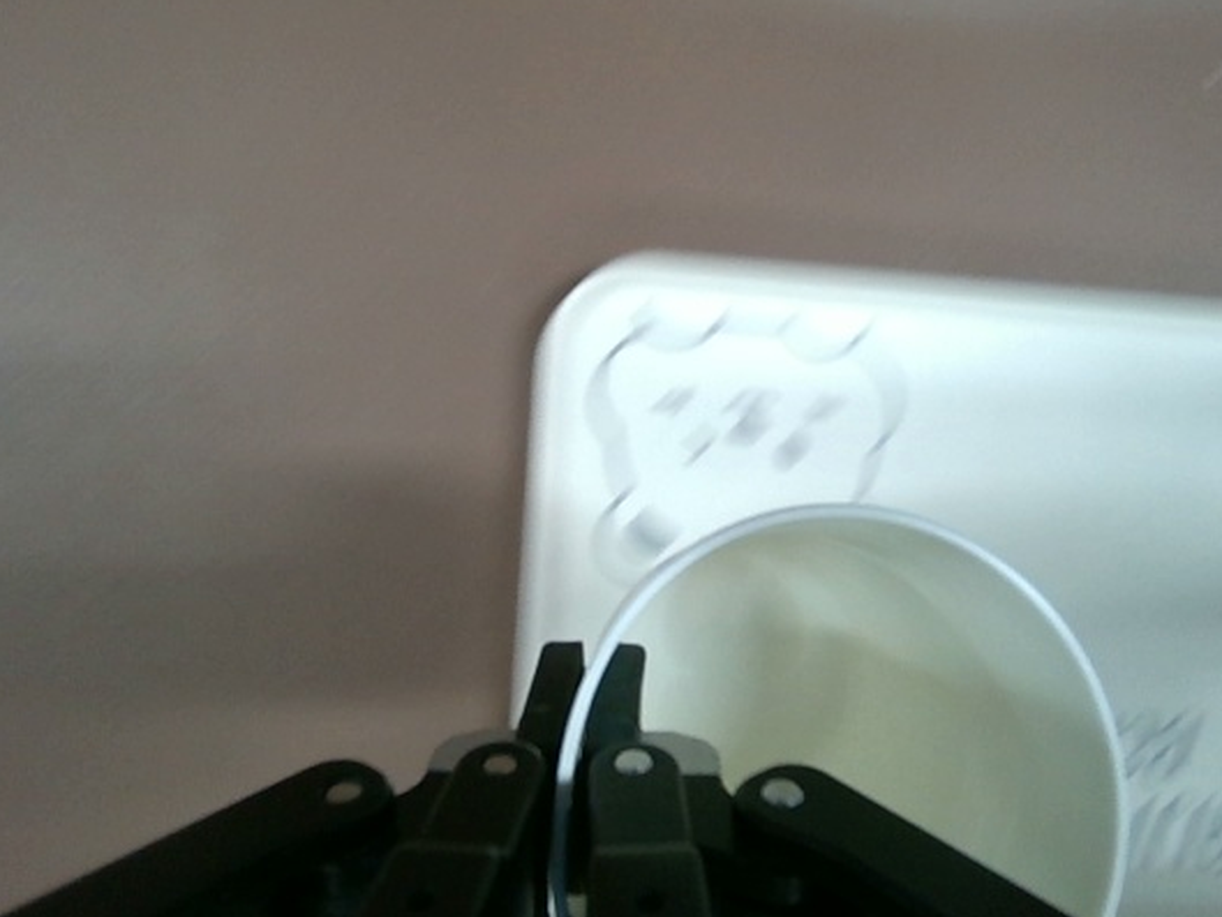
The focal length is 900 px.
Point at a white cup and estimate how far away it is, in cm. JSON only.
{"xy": [851, 643], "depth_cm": 19.3}
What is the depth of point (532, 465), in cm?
28.5
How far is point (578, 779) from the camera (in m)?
0.122
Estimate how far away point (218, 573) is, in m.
0.275
